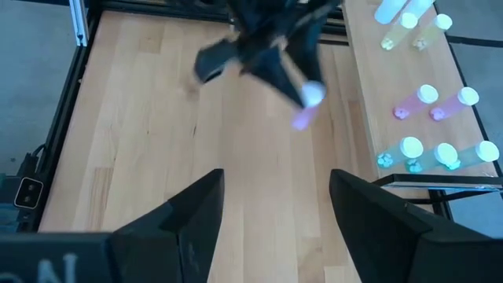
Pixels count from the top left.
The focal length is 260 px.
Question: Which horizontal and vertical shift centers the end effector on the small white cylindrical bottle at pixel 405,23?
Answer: Right 23.6 centimeters, then up 8.7 centimeters.

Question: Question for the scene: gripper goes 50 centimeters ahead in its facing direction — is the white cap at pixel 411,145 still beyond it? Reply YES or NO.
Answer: NO.

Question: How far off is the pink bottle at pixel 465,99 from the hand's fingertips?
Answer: Around 39.1 centimeters.

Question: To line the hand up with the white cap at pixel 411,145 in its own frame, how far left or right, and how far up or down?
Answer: Right 18.9 centimeters, then down 6.2 centimeters.

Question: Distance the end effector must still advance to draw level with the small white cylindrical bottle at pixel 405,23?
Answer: Around 34.6 centimeters.

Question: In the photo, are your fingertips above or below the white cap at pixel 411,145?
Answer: Below.

